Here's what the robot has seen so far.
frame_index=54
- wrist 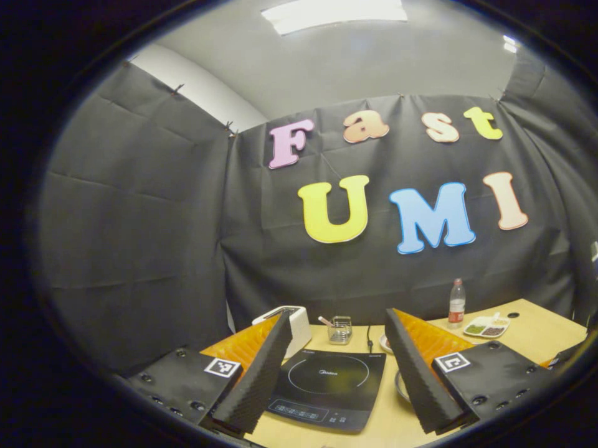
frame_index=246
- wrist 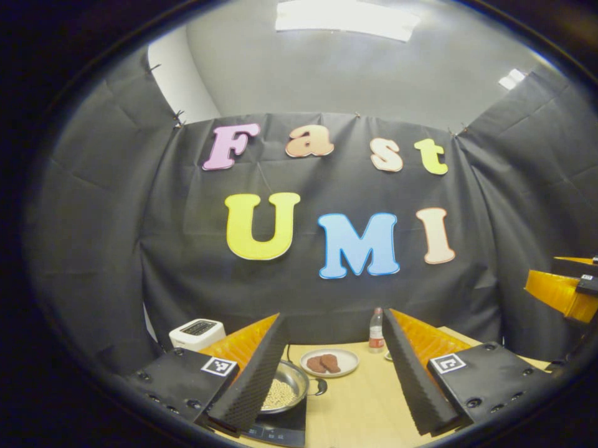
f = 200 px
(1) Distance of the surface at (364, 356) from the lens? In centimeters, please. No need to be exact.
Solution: Roughly 58 centimetres.
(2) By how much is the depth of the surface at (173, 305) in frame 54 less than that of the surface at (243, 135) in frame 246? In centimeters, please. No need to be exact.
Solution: 37 centimetres.
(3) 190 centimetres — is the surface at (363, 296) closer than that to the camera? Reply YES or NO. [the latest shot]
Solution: YES.
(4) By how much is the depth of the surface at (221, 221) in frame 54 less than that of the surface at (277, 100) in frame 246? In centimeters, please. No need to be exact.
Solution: 118 centimetres.
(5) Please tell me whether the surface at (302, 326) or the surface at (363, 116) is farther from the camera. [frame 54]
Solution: The surface at (363, 116).
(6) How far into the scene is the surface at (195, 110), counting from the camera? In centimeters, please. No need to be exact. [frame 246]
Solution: Roughly 184 centimetres.
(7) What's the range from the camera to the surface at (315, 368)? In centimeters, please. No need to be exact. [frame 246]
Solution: Roughly 52 centimetres.
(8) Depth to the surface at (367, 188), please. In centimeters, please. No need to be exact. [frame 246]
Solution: Roughly 95 centimetres.
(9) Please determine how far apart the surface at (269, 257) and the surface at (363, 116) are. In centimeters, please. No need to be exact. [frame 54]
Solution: Roughly 111 centimetres.
